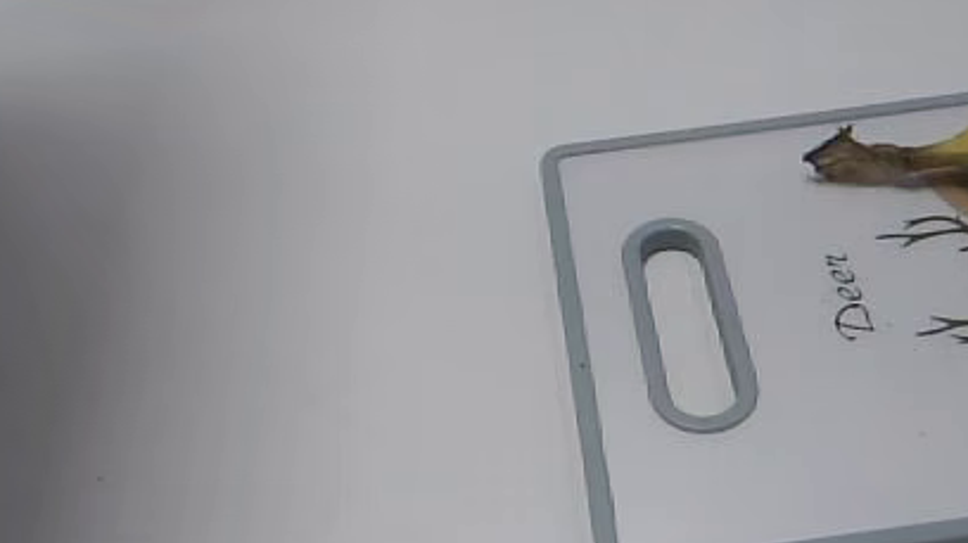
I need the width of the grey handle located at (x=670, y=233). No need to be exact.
40 millimetres
